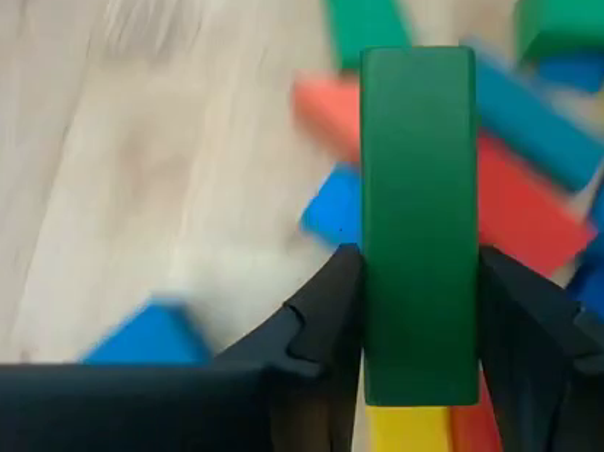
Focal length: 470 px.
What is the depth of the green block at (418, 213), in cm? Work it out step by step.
Real size ≈ 7.3 cm
Edges: (416, 49), (422, 405)
Size in the image = √((422 − 416)² + (405 − 49)²) = 356 px
Distance from the camera = focal length × real size / size in the image = 470 × 7.3 / 356 = 9.6 cm
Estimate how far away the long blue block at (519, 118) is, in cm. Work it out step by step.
Real size ≈ 2.3 cm
Edges: (502, 140), (538, 96)
Size in the image = √((538 − 502)² + (140 − 96)²) = 57 px
Distance from the camera = focal length × real size / size in the image = 470 × 2.3 / 57 = 19.0 cm
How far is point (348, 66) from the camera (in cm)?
17.0
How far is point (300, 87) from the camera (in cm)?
15.9
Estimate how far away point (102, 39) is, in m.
0.184
